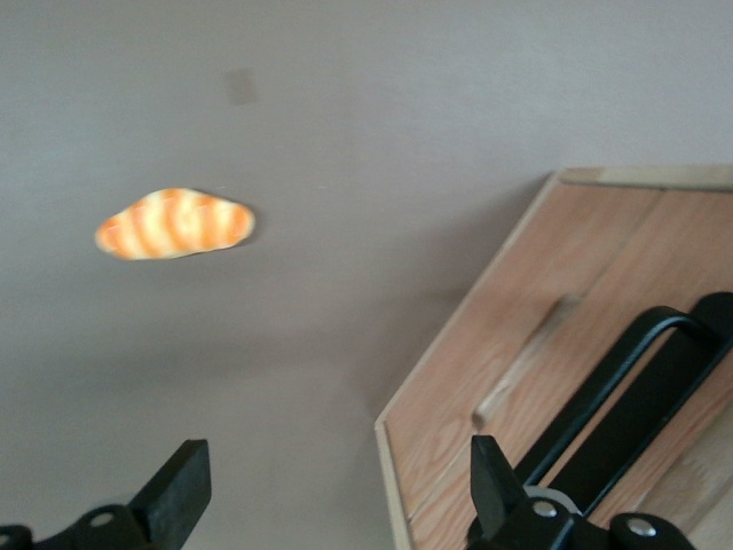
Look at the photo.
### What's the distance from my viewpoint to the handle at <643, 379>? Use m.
approximately 0.225 m

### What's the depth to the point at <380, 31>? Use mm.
approximately 396 mm

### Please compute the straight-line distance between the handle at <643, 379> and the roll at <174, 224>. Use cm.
approximately 36.9 cm

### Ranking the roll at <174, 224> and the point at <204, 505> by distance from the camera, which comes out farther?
the roll at <174, 224>

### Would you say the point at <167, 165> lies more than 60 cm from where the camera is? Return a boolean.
false

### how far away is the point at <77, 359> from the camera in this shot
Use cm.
approximately 44.5 cm

